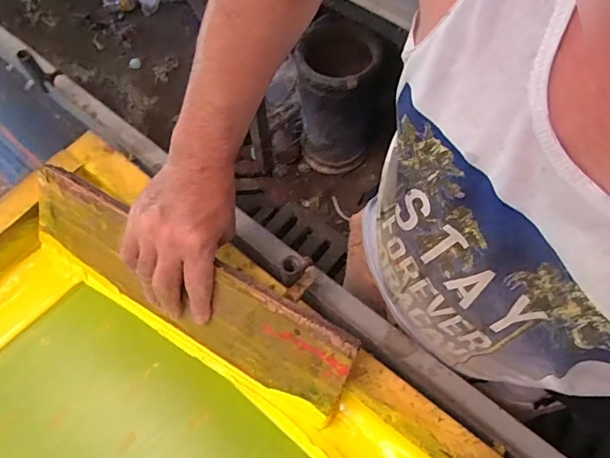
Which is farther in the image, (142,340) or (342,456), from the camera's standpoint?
(142,340)

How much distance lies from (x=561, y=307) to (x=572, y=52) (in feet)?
0.549

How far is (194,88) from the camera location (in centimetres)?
42.9

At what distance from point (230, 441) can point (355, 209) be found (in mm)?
1253

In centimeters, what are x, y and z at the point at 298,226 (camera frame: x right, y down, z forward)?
(-2.1, -0.9, 156.7)

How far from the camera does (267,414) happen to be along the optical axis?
0.469 meters

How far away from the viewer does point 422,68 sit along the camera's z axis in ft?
0.991

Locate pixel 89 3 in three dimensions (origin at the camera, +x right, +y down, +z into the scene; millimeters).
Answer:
(-1014, -1061, 2161)

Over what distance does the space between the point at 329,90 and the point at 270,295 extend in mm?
1036

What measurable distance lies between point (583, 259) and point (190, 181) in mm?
321

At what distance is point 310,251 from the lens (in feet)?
5.040

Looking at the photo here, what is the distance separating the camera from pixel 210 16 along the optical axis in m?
0.417

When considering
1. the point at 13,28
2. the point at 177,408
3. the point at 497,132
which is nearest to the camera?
the point at 497,132

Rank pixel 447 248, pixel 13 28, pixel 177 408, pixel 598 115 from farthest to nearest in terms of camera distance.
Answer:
pixel 13 28
pixel 177 408
pixel 447 248
pixel 598 115

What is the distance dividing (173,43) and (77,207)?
173.3 cm

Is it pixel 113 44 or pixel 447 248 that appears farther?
pixel 113 44

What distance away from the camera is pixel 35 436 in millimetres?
457

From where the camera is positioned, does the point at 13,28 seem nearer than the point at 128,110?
No

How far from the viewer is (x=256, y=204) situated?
1649 mm

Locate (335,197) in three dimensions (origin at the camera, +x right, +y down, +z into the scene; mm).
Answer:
(110, -112, 1644)

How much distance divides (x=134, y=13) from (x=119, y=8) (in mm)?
86

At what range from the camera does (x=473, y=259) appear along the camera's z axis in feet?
1.157

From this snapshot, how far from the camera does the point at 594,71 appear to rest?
0.221 m
